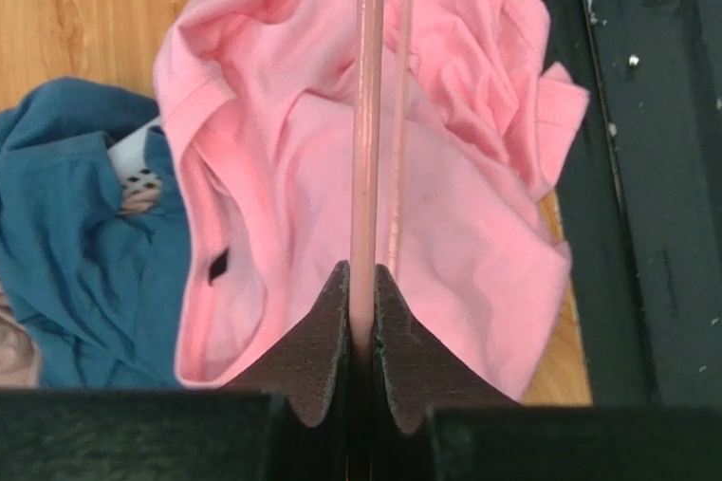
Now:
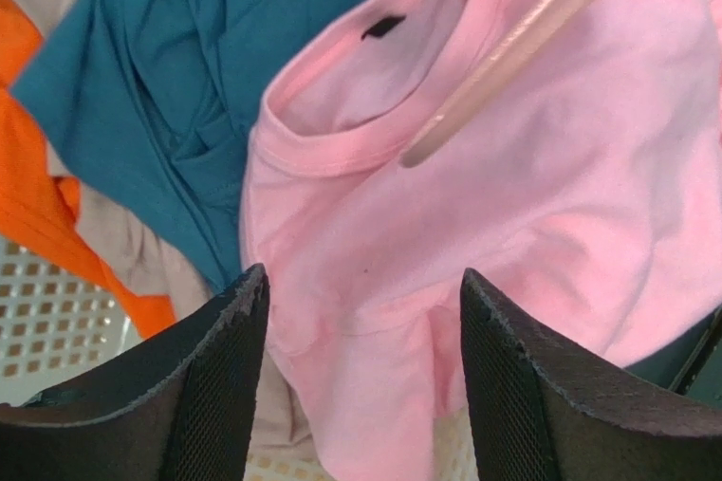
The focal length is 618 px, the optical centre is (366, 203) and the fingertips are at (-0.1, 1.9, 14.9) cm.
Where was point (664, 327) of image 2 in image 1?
[537, 319]
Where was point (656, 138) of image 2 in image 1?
[398, 224]
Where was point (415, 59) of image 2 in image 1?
[251, 269]
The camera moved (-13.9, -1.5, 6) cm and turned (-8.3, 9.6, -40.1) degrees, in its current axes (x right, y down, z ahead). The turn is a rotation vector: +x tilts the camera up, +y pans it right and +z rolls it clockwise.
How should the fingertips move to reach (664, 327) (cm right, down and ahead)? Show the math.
Same point in image 1: (537, 319)
Lens distortion: small
With the camera's turn undone = (537, 319) rotated by (8.3, -9.6, 40.1) degrees = (355, 278)
Parallax in x = 355 - 664 = -309 px
Pixels from centre = 355 - 366 = -11 px
Depth = (focal length * move right - pixels from centre * move ahead) / parallax = (618 * (-13.9) - (-11) * 6) / (-309) = (-8590.2 - (-66)) / (-309) = -8524.2 / (-309) = 27.6 cm
Right of the camera = (x - centre x) * depth / focal length = (664 - 366) * 27.6 / 618 = 13.3 cm
Down from the camera = (y - centre y) * depth / focal length = (327 - 203) * 27.6 / 618 = 5.5 cm
From the fingertips = (right, down, depth) - fingertips = (13.3, 5.5, 27.6) - (-0.1, 1.9, 14.9) = (13.4, 3.6, 12.7) cm
Between the fingers? no
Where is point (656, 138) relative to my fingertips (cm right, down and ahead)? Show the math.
Same point in image 1: (398, 224)
Lens distortion: small
With the camera's turn undone = (398, 224) rotated by (8.3, -9.6, 40.1) degrees = (311, 122)
Parallax in x = 311 - 656 = -345 px
Pixels from centre = 311 - 366 = -55 px
Depth = (focal length * move right - pixels from centre * move ahead) / parallax = (618 * (-13.9) - (-55) * 6) / (-345) = (-8590.2 - (-330)) / (-345) = -8260.2 / (-345) = 23.9 cm
Right of the camera = (x - centre x) * depth / focal length = (656 - 366) * 23.9 / 618 = 11.2 cm
Down from the camera = (y - centre y) * depth / focal length = (138 - 203) * 23.9 / 618 = -2.5 cm
From the fingertips = (right, down, depth) - fingertips = (11.2, -2.5, 23.9) - (-0.1, 1.9, 14.9) = (11.3, -4.4, 9.0) cm
Between the fingers? no
